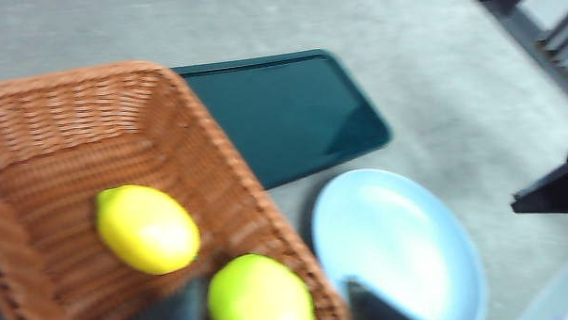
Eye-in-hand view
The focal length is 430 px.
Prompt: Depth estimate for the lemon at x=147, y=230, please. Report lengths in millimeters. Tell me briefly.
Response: The lemon at x=147, y=230 is at a depth of 298 mm.

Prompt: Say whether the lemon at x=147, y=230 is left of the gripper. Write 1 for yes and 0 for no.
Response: 1

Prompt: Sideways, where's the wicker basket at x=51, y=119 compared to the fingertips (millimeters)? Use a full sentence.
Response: Measured sideways from the fingers, the position of the wicker basket at x=51, y=119 is 178 mm left.

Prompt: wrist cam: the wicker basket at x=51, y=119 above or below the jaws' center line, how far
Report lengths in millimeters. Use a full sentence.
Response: To bring the jaws onto the wicker basket at x=51, y=119 vertically in the wrist view, the gripper should travel 15 mm up.

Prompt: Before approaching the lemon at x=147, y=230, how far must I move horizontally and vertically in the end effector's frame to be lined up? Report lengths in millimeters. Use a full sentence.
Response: It's 89 mm left and 50 mm down in the gripper's frame.

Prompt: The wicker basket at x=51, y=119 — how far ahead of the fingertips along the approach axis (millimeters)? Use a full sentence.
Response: Projected onto the approach axis, the distance from the fingertips to the wicker basket at x=51, y=119 comes to 231 mm.

